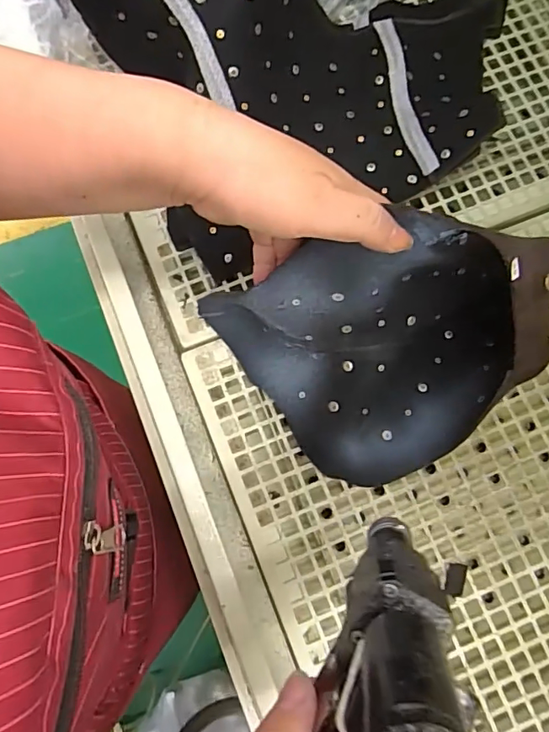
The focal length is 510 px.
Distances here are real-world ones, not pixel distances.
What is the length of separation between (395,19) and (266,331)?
10.99 inches

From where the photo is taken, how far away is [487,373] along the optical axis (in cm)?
35.9

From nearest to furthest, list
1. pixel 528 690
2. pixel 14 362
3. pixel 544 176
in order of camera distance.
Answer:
pixel 14 362 → pixel 528 690 → pixel 544 176

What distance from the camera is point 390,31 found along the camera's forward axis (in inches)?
15.95

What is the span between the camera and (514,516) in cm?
35.9

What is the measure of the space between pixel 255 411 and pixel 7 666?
0.241 metres

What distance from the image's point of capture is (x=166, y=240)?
40.5 centimetres

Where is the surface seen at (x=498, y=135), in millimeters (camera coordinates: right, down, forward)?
(187, -193, 425)

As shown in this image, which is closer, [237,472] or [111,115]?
[111,115]

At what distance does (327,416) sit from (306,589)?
0.119 metres

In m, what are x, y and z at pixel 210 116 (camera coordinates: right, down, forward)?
(-0.028, -0.112, 0.227)

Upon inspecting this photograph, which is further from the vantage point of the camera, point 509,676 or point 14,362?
point 509,676

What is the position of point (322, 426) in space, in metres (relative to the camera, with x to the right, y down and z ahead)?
(0.033, 0.041, 0.350)

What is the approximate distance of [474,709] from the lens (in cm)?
32.7

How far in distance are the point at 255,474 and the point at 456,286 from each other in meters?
0.189

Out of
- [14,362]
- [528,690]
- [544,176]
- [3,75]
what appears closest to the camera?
[14,362]

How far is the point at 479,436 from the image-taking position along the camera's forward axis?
372 mm

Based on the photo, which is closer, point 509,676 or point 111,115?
point 111,115

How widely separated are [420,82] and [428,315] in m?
0.211

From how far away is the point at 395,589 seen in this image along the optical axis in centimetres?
18.0

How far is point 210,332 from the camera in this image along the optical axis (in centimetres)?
38.8

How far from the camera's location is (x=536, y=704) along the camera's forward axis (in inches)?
12.92

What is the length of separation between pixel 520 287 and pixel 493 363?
0.111 m
